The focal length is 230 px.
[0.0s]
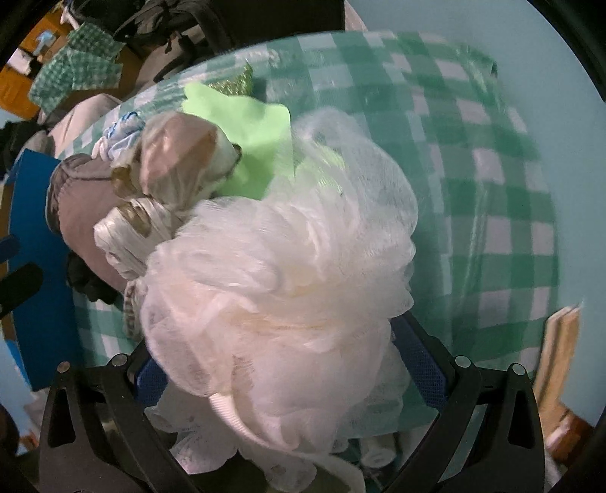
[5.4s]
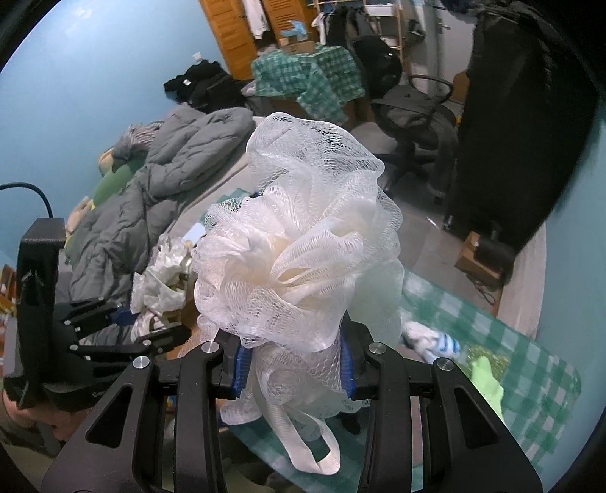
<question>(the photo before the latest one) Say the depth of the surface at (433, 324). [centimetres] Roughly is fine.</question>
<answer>About 16 cm.</answer>
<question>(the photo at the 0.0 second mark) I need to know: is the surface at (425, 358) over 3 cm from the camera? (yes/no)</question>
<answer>Yes.</answer>
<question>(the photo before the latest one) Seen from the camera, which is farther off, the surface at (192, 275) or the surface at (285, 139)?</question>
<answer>The surface at (285, 139).</answer>
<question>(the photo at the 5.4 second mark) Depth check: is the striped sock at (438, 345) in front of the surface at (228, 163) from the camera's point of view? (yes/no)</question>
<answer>Yes.</answer>
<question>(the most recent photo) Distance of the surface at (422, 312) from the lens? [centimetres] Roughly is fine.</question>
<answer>About 32 cm.</answer>
